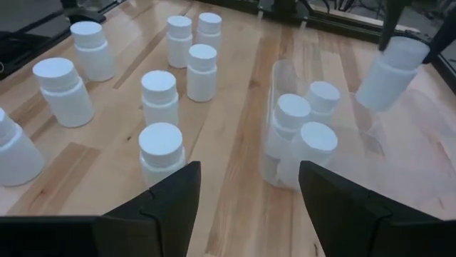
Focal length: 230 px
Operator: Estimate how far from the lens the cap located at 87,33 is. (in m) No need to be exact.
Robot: Roughly 0.28 metres from the viewpoint.
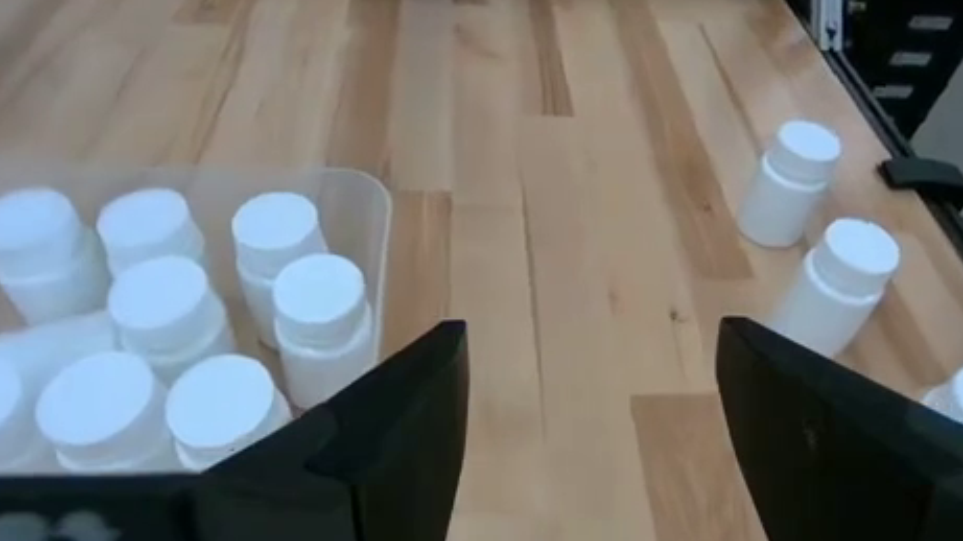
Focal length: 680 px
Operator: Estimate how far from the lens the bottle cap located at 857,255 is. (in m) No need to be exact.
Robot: Roughly 0.32 metres from the viewpoint.
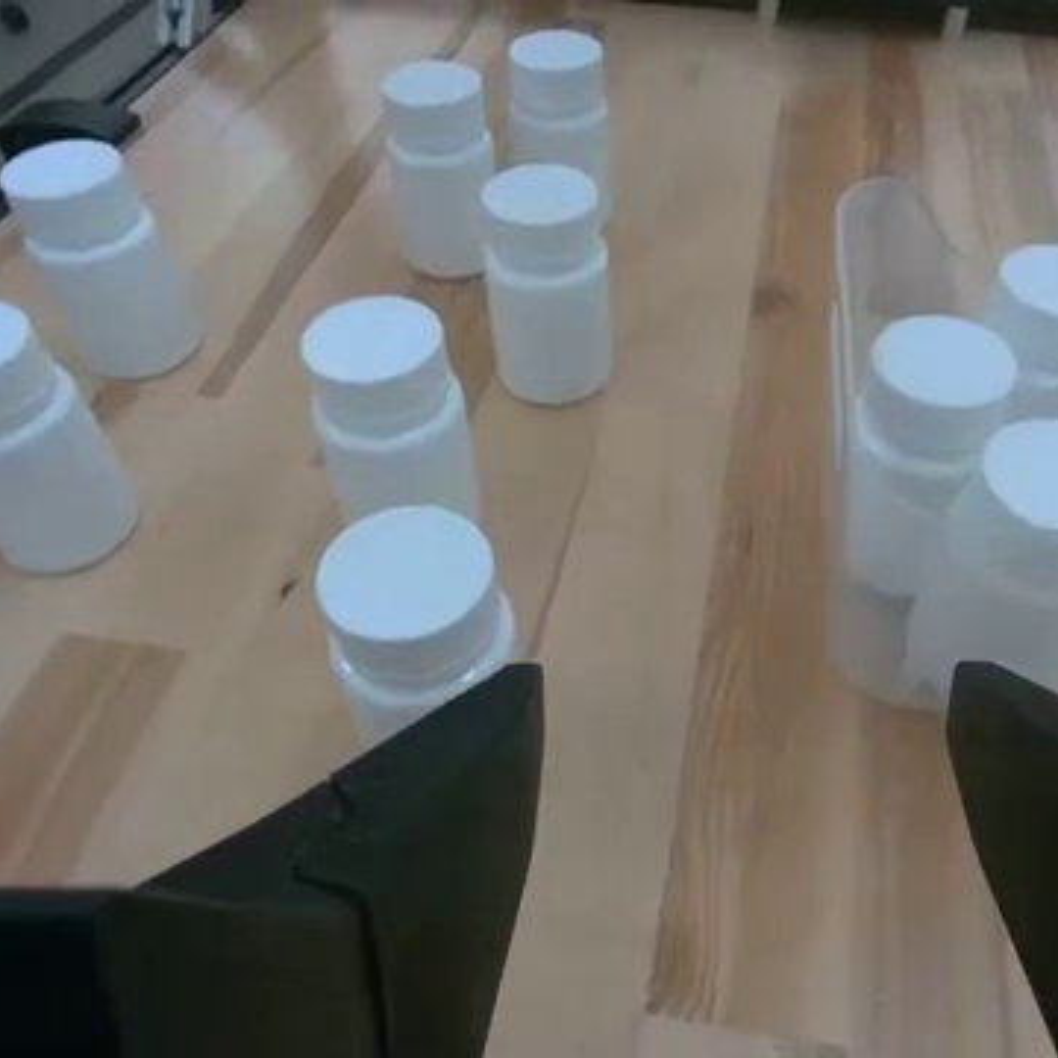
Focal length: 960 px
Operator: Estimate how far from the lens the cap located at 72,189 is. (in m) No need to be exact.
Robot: Roughly 0.29 metres from the viewpoint.
